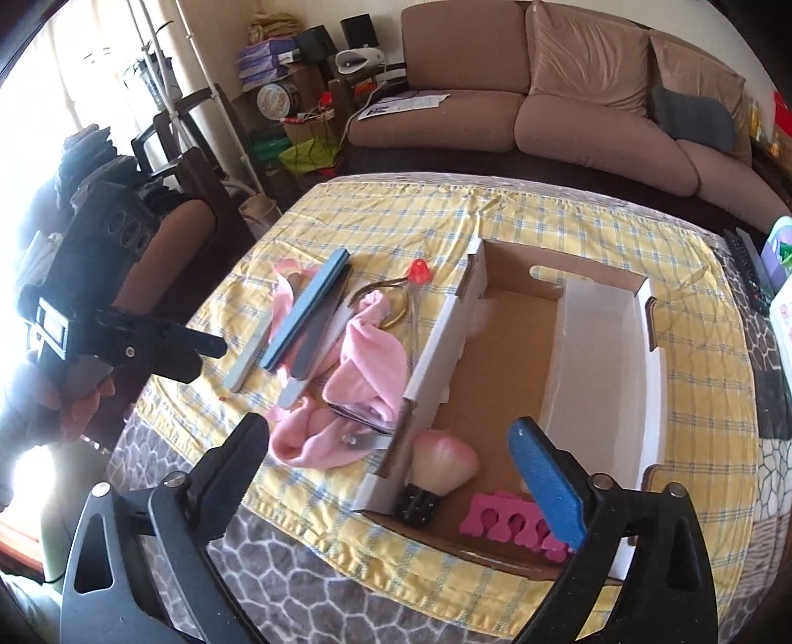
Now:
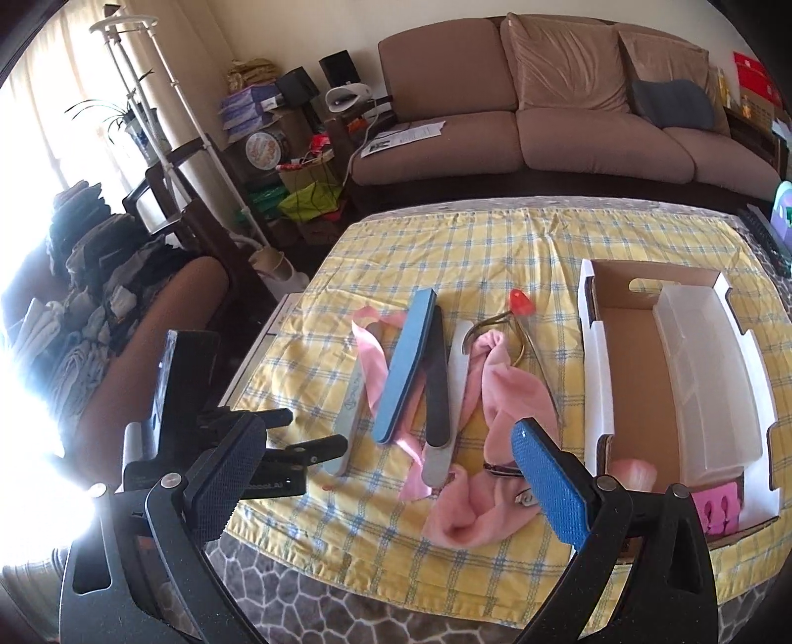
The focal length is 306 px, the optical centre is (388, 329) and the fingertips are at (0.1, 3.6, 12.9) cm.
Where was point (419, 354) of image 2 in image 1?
[314, 303]
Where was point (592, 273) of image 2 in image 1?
[475, 251]
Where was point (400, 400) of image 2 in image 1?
[286, 338]
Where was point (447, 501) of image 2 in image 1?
[286, 423]
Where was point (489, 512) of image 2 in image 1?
[310, 441]
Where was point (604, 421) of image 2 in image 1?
[410, 386]
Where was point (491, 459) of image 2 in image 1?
[329, 398]
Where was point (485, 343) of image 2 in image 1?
[368, 301]
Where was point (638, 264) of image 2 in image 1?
[547, 252]
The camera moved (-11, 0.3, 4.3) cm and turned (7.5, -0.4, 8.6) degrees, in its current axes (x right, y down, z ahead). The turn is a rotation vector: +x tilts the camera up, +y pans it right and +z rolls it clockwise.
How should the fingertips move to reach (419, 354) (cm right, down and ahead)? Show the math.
Match in image 1: (314, 303)
Lens distortion: small
With the camera's turn undone = (314, 303) rotated by (-7.5, 0.4, -8.6) degrees = (316, 354)
Parallax in x = 316 - 419 = -103 px
Pixels from centre = 316 - 388 = -72 px
Depth = (focal length · move right - pixels from centre · move ahead) / parallax = (306 · (-11) - (-72) · 4.3) / (-103) = (-3366 - (-309.6)) / (-103) = -3056.4 / (-103) = 29.7 cm
Right of the camera = (x - centre x) · depth / focal length = (419 - 388) · 29.7 / 306 = 3.0 cm
Down from the camera = (y - centre y) · depth / focal length = (354 - 329) · 29.7 / 306 = 2.4 cm
From the fingertips = (right, down, depth) - fingertips = (3.0, 2.4, 29.7) - (0.1, 3.6, 12.9) = (2.9, -1.2, 16.8) cm
Between the fingers? no
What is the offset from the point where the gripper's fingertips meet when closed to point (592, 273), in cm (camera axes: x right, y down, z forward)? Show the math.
Match in image 1: (475, 251)
Lens distortion: too large to triangulate
Estimated depth ≈ 22.3 cm
Right of the camera ≈ 18.0 cm
Down from the camera ≈ -5.0 cm
From the fingertips = (right, down, depth) - fingertips = (18.0, -5.0, 22.3) - (0.1, 3.6, 12.9) = (17.9, -8.6, 9.4) cm
Between the fingers? no
